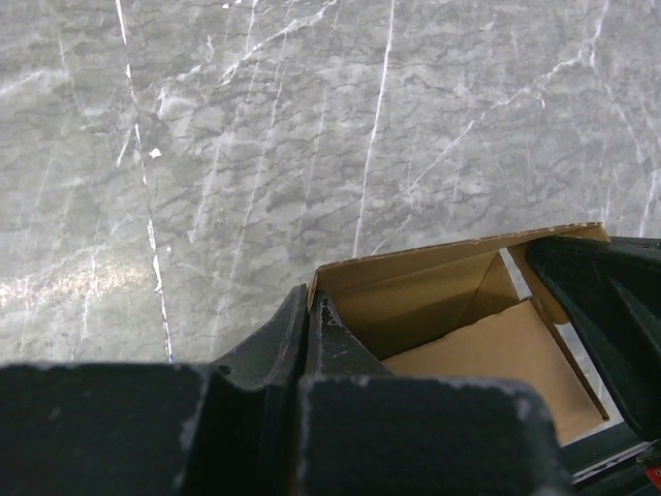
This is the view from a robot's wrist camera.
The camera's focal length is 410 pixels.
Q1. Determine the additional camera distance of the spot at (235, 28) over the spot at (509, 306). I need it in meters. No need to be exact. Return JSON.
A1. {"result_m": 0.07}

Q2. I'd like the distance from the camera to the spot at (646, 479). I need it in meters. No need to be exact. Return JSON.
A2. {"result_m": 0.32}

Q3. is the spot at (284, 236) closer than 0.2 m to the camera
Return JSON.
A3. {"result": false}

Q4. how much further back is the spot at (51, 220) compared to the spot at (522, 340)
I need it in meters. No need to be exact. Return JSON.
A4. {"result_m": 0.04}

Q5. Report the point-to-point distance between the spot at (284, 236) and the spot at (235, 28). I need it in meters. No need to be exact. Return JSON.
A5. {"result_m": 0.15}

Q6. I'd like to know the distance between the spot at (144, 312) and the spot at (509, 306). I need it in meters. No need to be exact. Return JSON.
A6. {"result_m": 0.20}

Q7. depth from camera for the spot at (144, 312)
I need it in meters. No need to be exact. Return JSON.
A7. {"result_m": 0.23}

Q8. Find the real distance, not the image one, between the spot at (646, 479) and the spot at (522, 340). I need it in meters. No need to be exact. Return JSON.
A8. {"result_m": 0.25}

